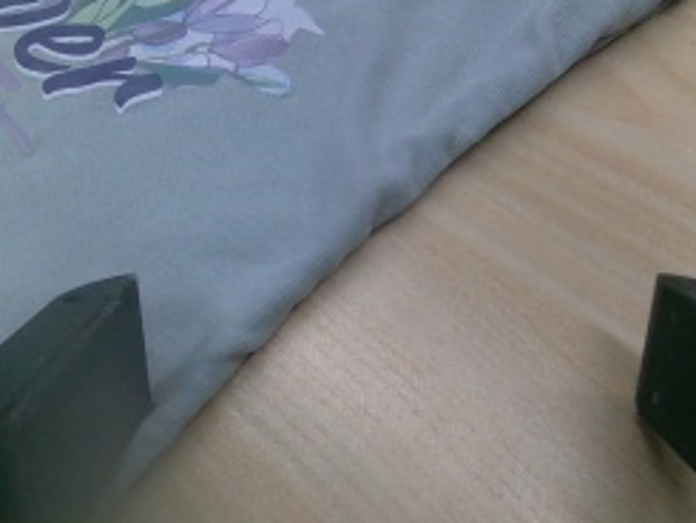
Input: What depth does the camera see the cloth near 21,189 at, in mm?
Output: About 122 mm.
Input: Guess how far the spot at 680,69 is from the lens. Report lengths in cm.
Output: Roughly 13.9 cm from the viewpoint.
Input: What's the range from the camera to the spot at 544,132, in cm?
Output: Looks like 13.0 cm.
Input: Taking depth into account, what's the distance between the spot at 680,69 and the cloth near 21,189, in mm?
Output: Around 144 mm, point to point.
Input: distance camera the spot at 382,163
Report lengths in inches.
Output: I'd say 4.7 in.
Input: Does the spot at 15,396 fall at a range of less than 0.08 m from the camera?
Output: yes
